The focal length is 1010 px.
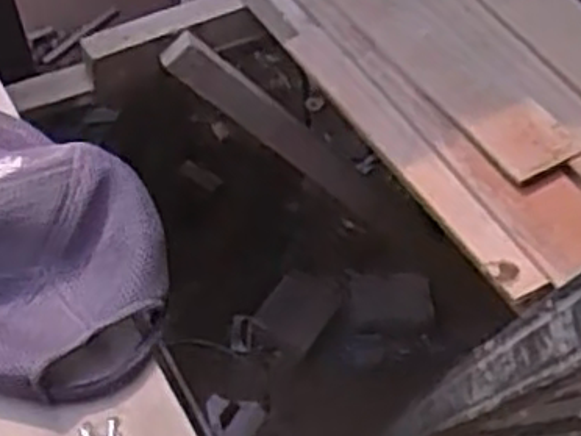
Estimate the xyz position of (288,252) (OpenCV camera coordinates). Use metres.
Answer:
(-0.006, 0.083, 2.436)

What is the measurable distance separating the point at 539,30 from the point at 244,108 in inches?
16.65

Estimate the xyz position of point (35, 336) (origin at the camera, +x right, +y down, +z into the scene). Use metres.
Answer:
(-0.165, 0.077, 0.642)

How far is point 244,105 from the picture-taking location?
143.9 cm

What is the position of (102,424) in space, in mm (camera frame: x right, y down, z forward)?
(-120, 132, 634)

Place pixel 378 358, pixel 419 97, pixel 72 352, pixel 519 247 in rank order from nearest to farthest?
pixel 72 352, pixel 519 247, pixel 419 97, pixel 378 358

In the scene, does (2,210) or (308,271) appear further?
(308,271)

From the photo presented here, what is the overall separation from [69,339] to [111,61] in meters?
0.790

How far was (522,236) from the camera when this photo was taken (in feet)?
3.464

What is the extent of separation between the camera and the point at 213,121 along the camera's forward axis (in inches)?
101.54

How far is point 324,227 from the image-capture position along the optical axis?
2.452 metres

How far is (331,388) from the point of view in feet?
7.411

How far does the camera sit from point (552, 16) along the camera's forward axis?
4.154 ft

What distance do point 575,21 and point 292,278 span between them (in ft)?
4.127

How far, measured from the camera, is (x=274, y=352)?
7.702ft

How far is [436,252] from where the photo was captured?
2.356 m

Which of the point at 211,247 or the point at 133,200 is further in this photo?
the point at 211,247

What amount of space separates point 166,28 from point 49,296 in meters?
0.744

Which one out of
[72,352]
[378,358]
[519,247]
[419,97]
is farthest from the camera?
[378,358]

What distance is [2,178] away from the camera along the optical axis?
687mm

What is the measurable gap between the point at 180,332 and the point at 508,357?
1.392 metres

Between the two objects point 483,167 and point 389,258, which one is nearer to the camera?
point 483,167

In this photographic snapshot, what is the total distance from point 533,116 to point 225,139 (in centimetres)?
146.8
